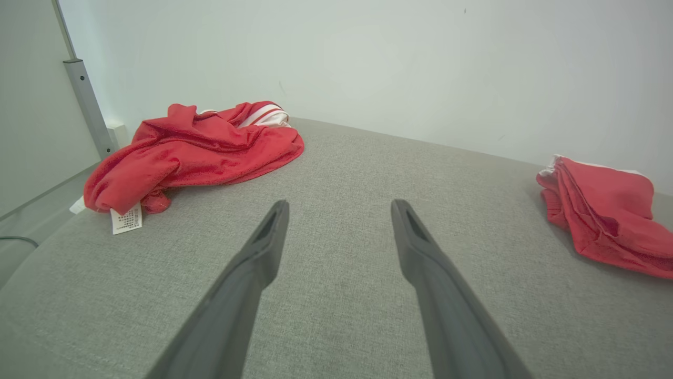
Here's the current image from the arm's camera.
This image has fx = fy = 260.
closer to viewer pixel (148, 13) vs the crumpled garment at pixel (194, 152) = crumpled garment at pixel (194, 152)
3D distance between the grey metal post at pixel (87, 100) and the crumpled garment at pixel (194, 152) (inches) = 29.5
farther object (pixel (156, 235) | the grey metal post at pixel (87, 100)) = grey metal post at pixel (87, 100)
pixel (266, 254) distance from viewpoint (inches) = 3.3
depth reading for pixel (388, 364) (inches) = 7.3
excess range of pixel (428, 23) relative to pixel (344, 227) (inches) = 11.4
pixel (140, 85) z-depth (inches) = 30.2
